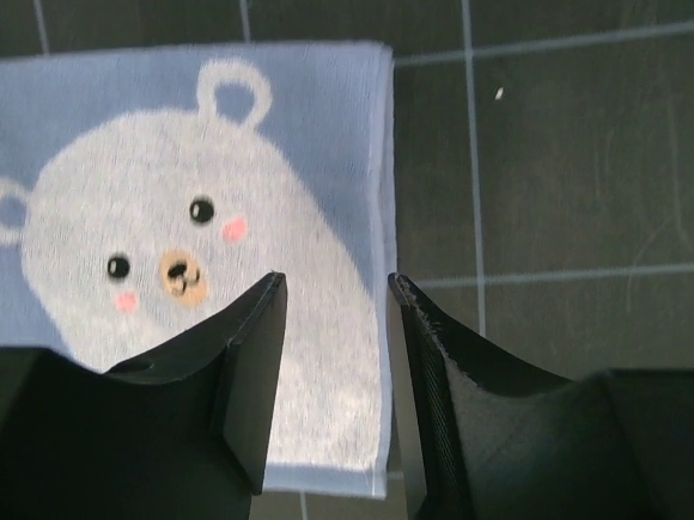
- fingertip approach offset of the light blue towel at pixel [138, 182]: 9.1 centimetres
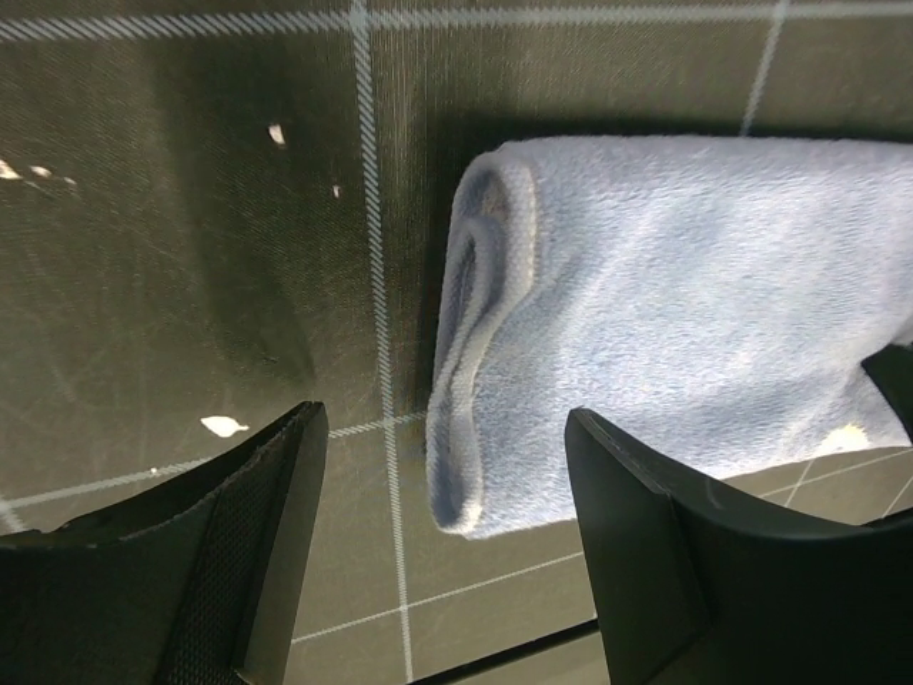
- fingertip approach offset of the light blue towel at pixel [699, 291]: 2.7 centimetres
